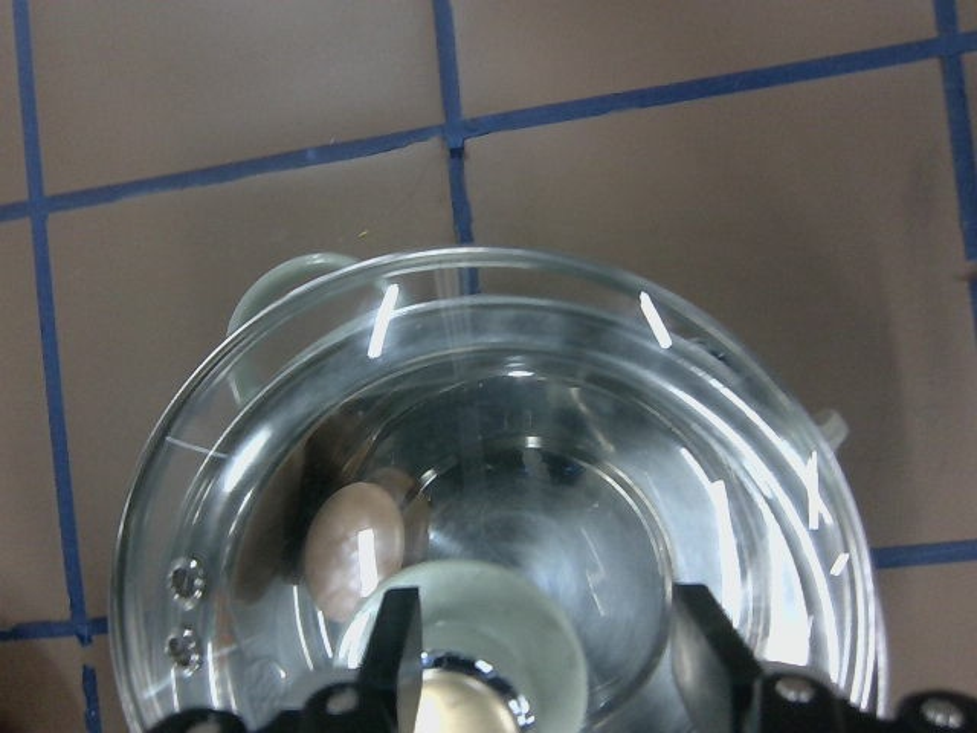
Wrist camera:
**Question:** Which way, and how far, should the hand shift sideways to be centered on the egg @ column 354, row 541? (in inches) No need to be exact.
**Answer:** 3 left

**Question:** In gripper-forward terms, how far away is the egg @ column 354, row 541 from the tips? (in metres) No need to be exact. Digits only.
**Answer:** 0.13

